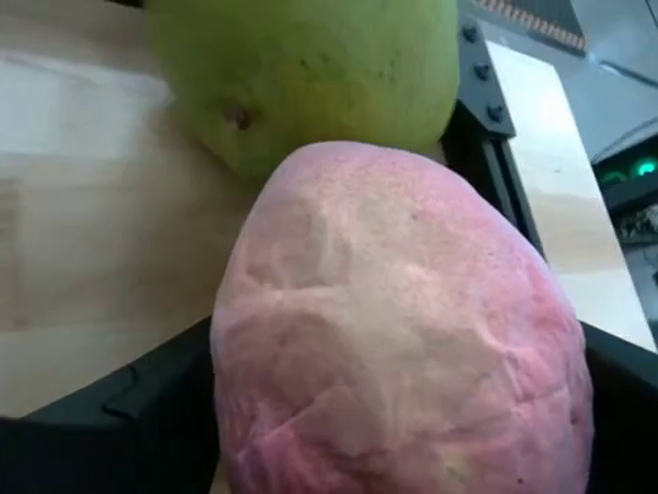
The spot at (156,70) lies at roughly 14.3 cm from the camera.
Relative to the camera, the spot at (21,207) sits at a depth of 11.2 cm.
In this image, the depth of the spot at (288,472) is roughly 6.3 cm.
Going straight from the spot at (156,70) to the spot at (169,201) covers 4.5 cm.
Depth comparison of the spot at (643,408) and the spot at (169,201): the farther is the spot at (169,201).
